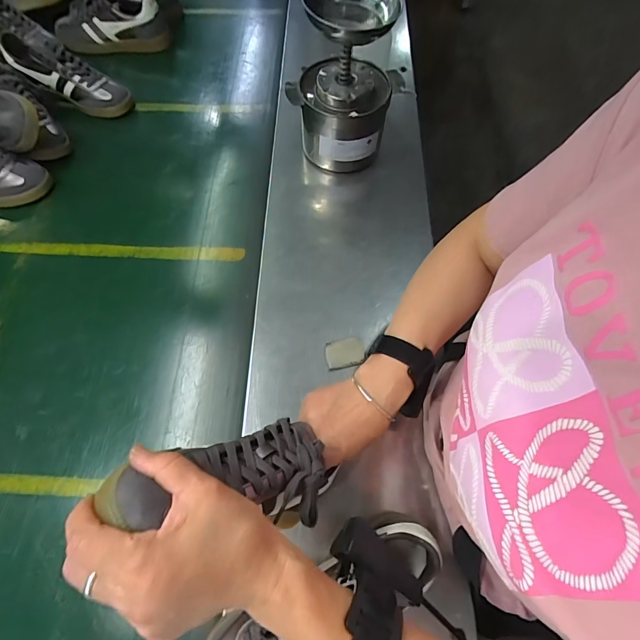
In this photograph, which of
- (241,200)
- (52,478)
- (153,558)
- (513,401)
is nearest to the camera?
(153,558)

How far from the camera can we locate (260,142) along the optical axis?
80.1 centimetres

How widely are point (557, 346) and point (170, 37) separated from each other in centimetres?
109.5

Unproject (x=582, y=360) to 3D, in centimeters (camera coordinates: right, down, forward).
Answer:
(15.2, 2.3, 22.1)

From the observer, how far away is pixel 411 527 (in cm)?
37.7

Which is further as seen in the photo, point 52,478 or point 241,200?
point 241,200

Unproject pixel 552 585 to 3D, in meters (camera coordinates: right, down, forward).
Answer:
(0.123, 0.140, 0.204)

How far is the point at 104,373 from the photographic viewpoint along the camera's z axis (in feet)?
1.795

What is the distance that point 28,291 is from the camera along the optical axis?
58.2cm

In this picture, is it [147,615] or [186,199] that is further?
[186,199]

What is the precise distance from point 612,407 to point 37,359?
654mm

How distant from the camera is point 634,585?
0.565 ft

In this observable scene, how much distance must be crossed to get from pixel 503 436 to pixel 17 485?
0.571 metres

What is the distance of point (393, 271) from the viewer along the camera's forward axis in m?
0.595

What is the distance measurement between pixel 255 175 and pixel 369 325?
410mm

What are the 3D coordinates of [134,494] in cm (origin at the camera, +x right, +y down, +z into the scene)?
(-11.2, 10.5, 23.3)

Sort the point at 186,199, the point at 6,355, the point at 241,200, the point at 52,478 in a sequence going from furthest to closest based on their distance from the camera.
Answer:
the point at 186,199 > the point at 241,200 > the point at 6,355 > the point at 52,478

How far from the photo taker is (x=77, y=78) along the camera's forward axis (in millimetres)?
732

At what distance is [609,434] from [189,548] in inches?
9.24

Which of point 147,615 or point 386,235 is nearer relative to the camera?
point 147,615

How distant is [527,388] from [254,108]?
0.787 metres

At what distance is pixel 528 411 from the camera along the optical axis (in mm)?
251

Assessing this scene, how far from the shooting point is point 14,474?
494 mm
